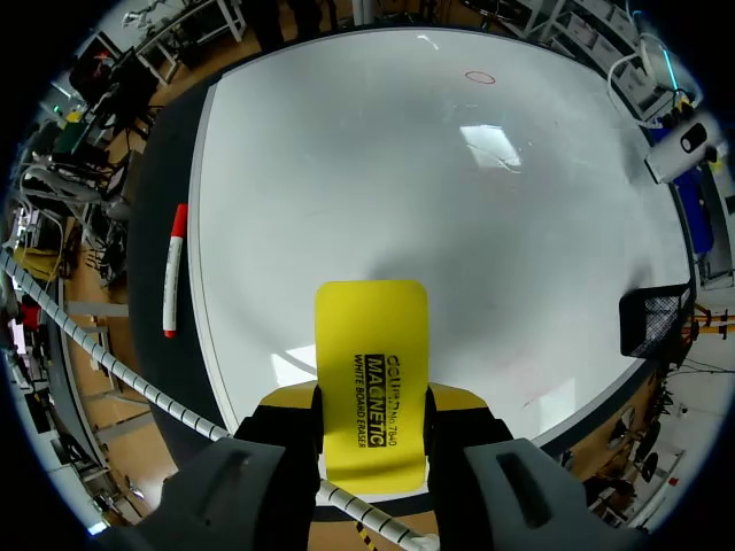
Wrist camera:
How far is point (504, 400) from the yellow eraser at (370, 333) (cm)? 16.0 centimeters
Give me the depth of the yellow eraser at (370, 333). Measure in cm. 9.5 centimeters
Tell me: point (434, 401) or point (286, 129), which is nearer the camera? point (434, 401)
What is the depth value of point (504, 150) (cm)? 19.1 centimeters
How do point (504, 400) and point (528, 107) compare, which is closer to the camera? point (504, 400)
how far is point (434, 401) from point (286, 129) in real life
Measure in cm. 26.0 centimeters
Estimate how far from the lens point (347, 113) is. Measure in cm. 20.1 centimeters
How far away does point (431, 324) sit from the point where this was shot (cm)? 17.8 centimeters
